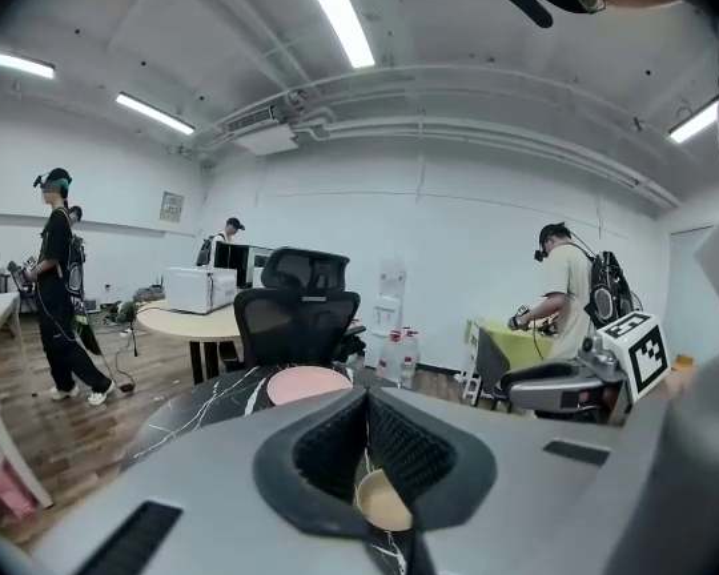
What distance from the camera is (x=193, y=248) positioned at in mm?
3593

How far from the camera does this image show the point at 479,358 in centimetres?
137.4

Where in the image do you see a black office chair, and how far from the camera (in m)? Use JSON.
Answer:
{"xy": [294, 308], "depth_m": 0.712}

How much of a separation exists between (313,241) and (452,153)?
2.150 m

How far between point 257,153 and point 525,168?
3938 mm

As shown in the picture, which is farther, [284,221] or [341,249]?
[284,221]

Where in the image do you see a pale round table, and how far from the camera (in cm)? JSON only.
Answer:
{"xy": [181, 325], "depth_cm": 79.5}

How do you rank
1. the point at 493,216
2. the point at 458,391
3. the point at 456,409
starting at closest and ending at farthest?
the point at 456,409 → the point at 458,391 → the point at 493,216

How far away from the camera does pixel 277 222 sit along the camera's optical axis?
9.469 ft

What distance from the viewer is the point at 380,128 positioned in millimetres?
1955

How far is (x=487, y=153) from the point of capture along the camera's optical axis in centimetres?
202.2

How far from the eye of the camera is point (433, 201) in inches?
87.44

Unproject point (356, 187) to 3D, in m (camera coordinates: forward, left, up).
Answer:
(2.497, 0.046, 1.327)

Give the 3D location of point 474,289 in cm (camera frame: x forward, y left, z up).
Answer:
(210.6, -131.1, -1.8)

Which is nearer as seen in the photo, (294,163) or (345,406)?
(345,406)

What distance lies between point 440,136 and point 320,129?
4.771 ft

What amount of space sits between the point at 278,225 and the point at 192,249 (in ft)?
8.036

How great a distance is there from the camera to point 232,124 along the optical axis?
2.124m

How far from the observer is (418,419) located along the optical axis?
2.82 inches
